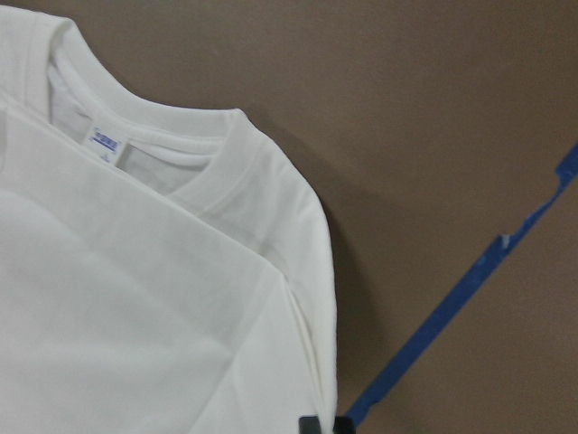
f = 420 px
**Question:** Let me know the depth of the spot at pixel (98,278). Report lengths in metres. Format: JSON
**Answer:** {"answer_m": 0.279}

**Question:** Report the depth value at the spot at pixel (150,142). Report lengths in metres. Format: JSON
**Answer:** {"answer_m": 0.267}

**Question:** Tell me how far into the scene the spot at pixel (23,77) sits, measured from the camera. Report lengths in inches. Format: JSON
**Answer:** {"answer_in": 11.4}

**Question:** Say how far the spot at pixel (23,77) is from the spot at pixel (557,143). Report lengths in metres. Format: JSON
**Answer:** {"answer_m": 0.337}

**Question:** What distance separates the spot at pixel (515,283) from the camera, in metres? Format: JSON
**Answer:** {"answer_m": 0.222}

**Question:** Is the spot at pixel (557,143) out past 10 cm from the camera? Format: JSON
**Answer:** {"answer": true}

